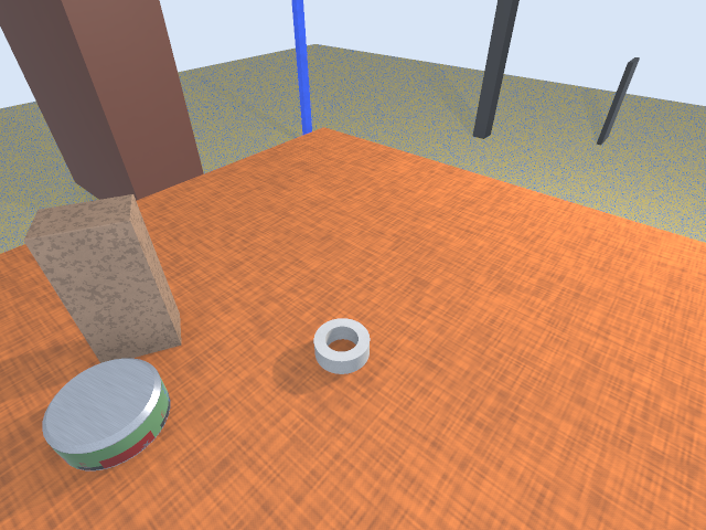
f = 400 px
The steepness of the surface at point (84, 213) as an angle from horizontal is 0 degrees.
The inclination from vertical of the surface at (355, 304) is 90 degrees.
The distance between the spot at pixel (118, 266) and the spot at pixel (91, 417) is 11.8 centimetres.
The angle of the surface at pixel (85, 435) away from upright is 90 degrees.
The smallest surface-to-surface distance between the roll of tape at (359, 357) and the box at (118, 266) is 13.6 centimetres.
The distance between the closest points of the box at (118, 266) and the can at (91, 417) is 2.6 centimetres.
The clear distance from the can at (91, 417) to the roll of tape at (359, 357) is 13.3 centimetres.
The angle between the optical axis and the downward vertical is 52 degrees.
